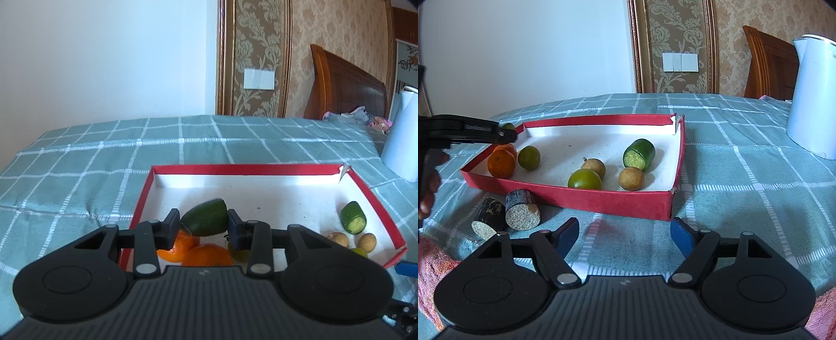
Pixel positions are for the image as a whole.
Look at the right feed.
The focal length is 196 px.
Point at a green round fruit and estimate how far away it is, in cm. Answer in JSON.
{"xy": [584, 178], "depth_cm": 18.3}
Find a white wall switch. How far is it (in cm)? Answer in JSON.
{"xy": [678, 62], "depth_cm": 74.6}
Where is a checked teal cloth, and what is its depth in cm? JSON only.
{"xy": [744, 170], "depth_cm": 21.8}
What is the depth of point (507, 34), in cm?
62.3
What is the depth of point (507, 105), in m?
0.820
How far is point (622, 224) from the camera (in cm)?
17.1
